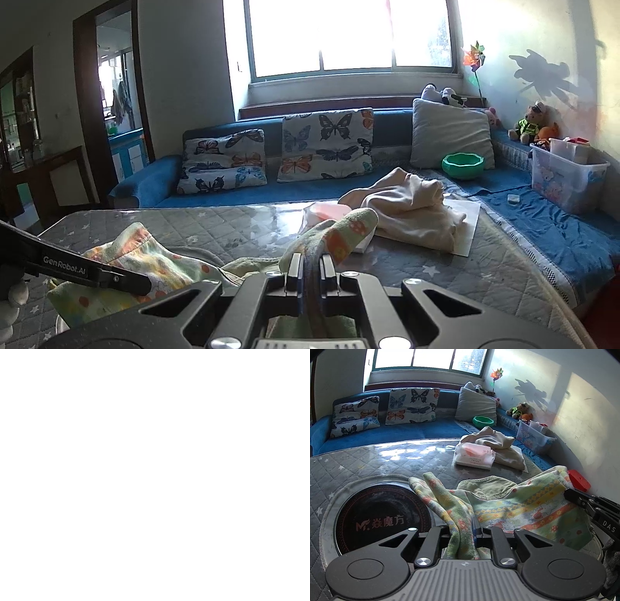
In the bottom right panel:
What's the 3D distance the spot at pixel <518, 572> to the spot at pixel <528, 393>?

Roughly 2175 millimeters

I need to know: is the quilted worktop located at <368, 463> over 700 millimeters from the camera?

No

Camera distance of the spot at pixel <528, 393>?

Roughly 1571 millimeters

